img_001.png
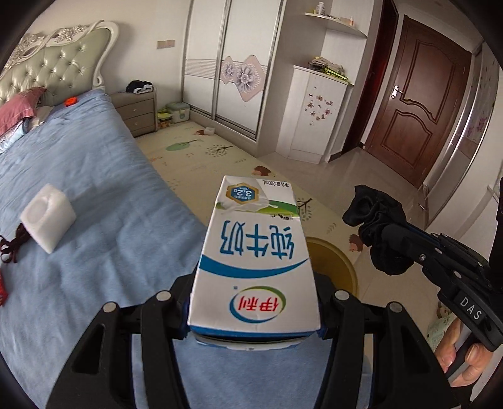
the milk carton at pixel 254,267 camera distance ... 8.1 cm.
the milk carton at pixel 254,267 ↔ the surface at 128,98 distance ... 176.6 cm.
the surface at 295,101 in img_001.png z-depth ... 120.6 cm.
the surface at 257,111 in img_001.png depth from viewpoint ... 126.4 cm.
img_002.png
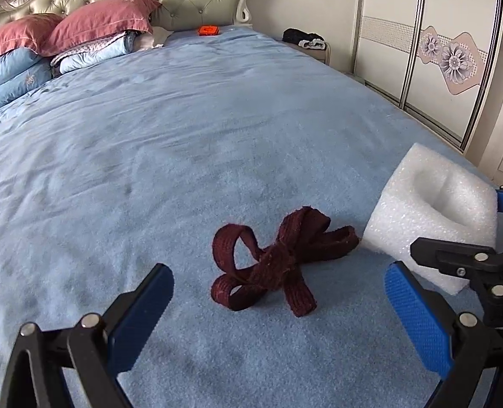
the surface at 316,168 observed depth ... 25.5 cm.
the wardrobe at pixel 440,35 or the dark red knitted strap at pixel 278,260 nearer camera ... The dark red knitted strap.
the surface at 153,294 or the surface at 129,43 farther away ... The surface at 129,43.
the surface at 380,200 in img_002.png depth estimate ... 14.7 cm.
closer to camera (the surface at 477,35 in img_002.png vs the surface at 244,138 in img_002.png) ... The surface at 244,138 in img_002.png.
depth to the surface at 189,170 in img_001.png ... 117.1 cm.
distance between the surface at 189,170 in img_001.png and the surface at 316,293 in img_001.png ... 121.5 cm.
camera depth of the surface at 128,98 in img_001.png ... 114.7 cm.
